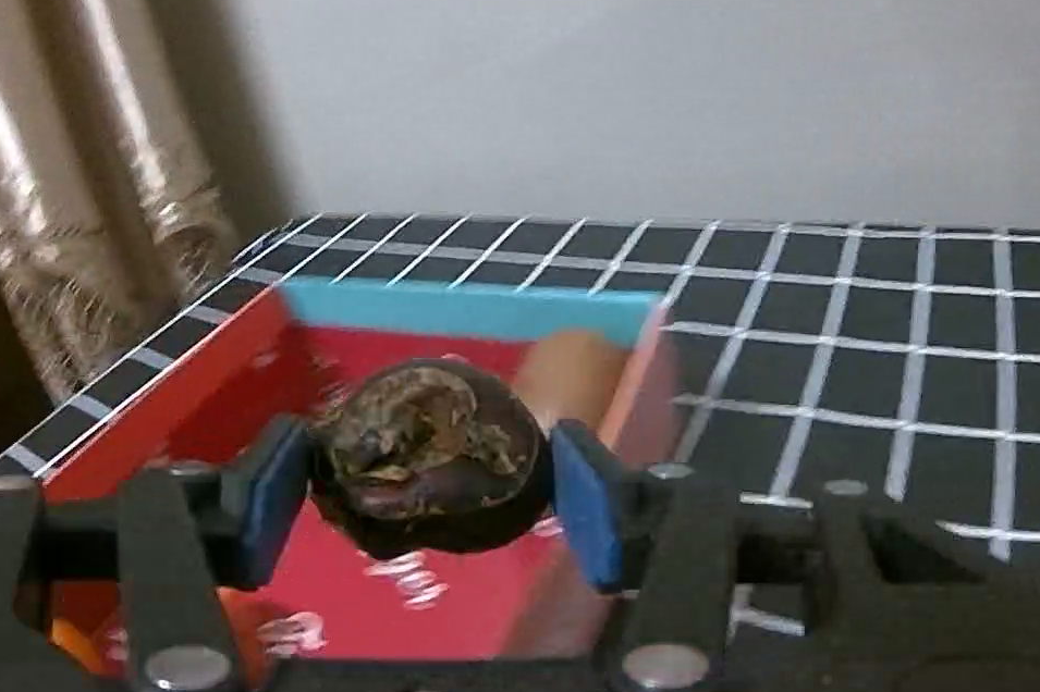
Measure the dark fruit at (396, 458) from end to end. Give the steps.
Physical span ≈ 3.6 cm
Opposite edges: (315, 465), (544, 448)
Span in the image = √((544 − 315)² + (465 − 448)²) = 230 px
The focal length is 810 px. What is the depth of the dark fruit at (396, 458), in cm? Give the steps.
Distance from the camera = focal length × physical span / span in the image = 810 × 3.6 / 230 = 12.7 cm
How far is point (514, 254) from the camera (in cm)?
45.1
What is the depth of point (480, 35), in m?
0.493
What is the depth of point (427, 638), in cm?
22.7
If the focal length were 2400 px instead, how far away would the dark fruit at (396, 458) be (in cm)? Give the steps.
Distance from the camera = focal length × physical span / span in the image = 2400 × 3.6 / 230 = 37.6 cm
